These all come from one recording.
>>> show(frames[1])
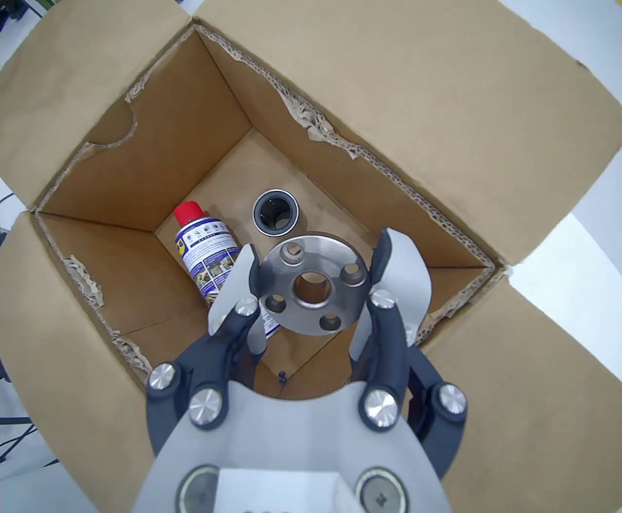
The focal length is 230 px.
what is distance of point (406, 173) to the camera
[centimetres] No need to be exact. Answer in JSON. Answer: {"estimate_cm": 14}
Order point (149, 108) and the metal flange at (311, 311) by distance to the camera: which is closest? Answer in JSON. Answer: {"estimate": "metal flange at (311, 311)"}
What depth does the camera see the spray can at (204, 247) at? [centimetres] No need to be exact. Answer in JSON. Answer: {"estimate_cm": 26}
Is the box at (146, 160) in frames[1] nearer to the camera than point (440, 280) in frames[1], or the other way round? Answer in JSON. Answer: {"estimate": "point (440, 280) in frames[1]"}
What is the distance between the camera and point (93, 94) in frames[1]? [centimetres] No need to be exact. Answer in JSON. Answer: {"estimate_cm": 19}
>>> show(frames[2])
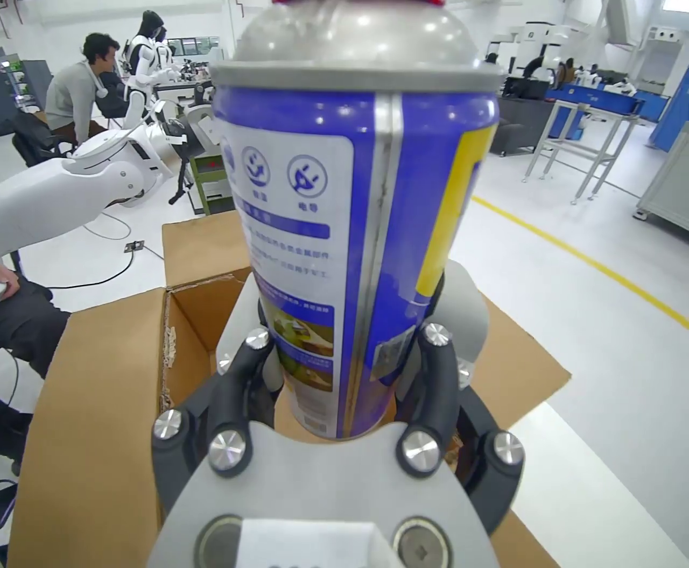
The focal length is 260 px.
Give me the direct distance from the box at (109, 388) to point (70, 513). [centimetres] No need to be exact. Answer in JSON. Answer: {"estimate_cm": 10}
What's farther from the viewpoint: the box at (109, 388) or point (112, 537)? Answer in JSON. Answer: {"estimate": "box at (109, 388)"}
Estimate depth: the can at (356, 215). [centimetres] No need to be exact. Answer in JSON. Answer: {"estimate_cm": 6}
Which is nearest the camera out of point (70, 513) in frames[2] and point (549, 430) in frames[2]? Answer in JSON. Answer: {"estimate": "point (70, 513) in frames[2]"}
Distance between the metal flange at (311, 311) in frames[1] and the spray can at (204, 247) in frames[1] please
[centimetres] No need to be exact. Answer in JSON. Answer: {"estimate_cm": 19}
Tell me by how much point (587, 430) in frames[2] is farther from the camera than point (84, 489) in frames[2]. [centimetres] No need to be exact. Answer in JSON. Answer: {"estimate_cm": 68}
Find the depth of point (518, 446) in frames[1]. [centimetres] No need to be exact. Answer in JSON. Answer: {"estimate_cm": 12}
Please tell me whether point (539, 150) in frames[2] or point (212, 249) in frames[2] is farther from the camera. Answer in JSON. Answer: {"estimate": "point (539, 150) in frames[2]"}
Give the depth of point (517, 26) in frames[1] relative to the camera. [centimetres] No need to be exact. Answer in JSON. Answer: {"estimate_cm": 13}
